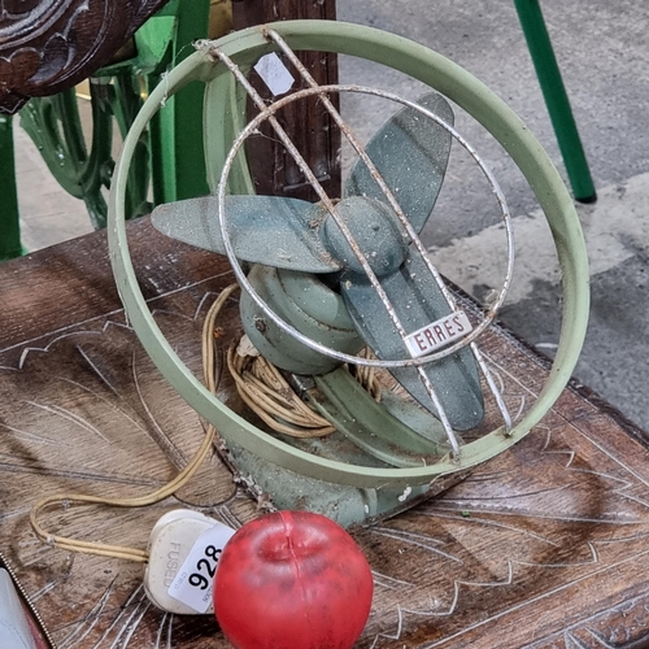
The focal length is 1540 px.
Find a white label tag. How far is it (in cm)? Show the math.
Position in the image: (200, 569)
Endpoints: (184, 604), (221, 523)
Apparent size = sqrt((221 - 184)**2 + (604 - 523)**2) = 89 px
Real size ~ 4.7 cm
Depth = focal length * real size / apparent size = 1540 * 4.7 / 89 = 81.3 cm
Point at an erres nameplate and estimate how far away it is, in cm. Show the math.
Position in the image: (438, 334)
Endpoints: (408, 349), (467, 319)
Apparent size = sqrt((467 - 408)**2 + (349 - 319)**2) = 66 px
Real size ~ 3.5 cm
Depth = focal length * real size / apparent size = 1540 * 3.5 / 66 = 81.7 cm
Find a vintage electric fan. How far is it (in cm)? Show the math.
Position in the image: (351, 278)
Endpoints: (281, 25), (413, 500)
Apparent size = sqrt((413 - 281)**2 + (500 - 25)**2) = 493 px
Real size ~ 27.1 cm
Depth = focal length * real size / apparent size = 1540 * 27.1 / 493 = 84.7 cm
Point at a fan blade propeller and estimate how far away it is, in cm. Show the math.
Position in the image: (252, 230)
Endpoints: (152, 213), (336, 261)
Apparent size = sqrt((336 - 152)**2 + (261 - 213)**2) = 190 px
Real size ~ 10.4 cm
Depth = focal length * real size / apparent size = 1540 * 10.4 / 190 = 84.3 cm
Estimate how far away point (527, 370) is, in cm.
100.4
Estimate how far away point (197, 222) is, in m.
0.843
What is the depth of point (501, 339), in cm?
103.3
